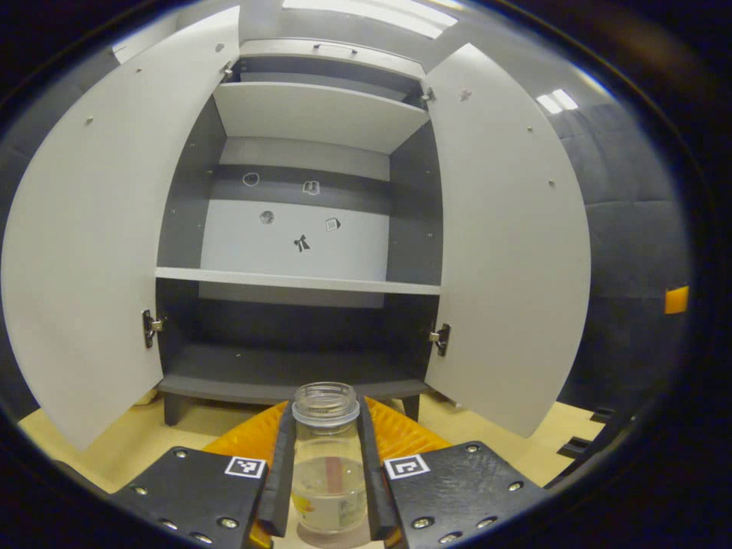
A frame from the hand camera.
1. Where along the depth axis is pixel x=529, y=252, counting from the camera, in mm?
About 264 millimeters.
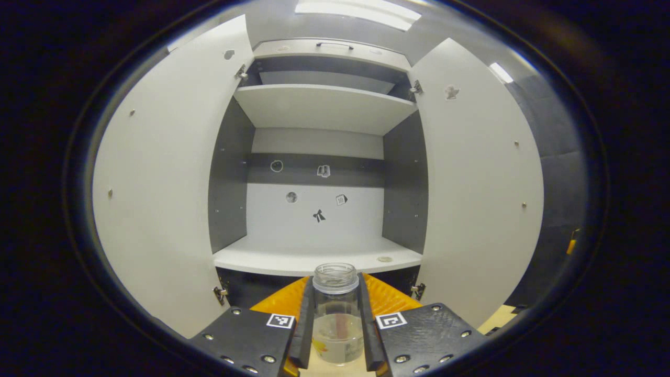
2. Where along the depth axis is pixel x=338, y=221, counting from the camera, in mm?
About 599 millimeters.
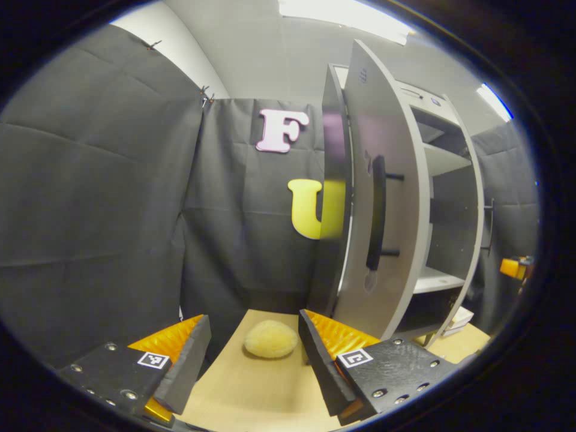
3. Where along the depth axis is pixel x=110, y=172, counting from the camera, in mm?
About 427 millimeters.
